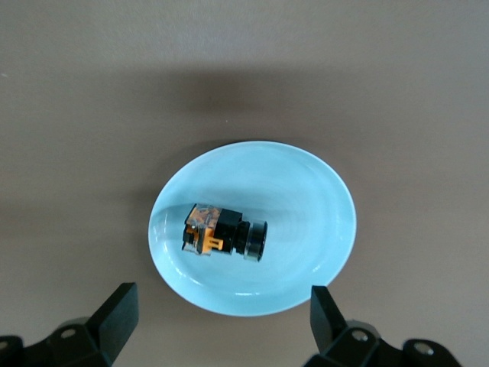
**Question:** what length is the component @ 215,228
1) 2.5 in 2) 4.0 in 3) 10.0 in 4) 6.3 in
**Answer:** 1) 2.5 in

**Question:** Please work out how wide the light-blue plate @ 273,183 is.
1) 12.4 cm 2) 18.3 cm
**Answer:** 2) 18.3 cm

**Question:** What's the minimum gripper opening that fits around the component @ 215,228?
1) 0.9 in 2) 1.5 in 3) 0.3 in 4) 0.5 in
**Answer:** 2) 1.5 in

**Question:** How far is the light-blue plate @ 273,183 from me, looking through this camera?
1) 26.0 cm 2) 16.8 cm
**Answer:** 1) 26.0 cm

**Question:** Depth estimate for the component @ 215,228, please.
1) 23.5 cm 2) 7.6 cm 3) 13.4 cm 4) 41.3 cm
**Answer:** 1) 23.5 cm

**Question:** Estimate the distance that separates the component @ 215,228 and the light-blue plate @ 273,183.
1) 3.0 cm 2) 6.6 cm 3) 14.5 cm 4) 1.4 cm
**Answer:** 2) 6.6 cm

